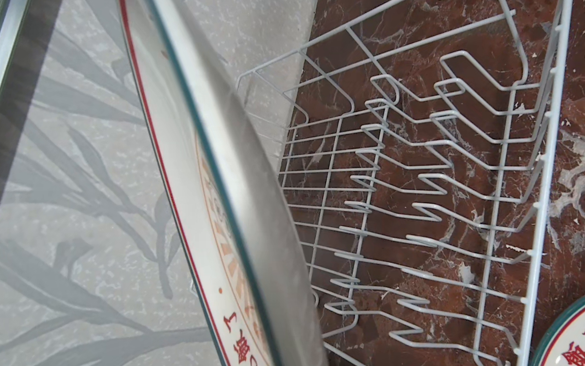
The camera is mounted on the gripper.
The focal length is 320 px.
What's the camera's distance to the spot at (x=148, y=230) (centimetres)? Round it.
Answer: ~52 cm
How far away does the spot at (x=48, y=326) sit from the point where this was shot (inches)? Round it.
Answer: ~18 in
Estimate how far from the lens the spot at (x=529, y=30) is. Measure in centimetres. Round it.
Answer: ~31 cm
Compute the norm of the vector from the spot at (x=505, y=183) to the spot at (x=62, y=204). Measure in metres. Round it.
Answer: ~0.54 m
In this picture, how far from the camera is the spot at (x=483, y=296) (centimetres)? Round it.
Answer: ~26 cm
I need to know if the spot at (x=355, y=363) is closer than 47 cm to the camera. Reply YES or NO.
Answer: YES
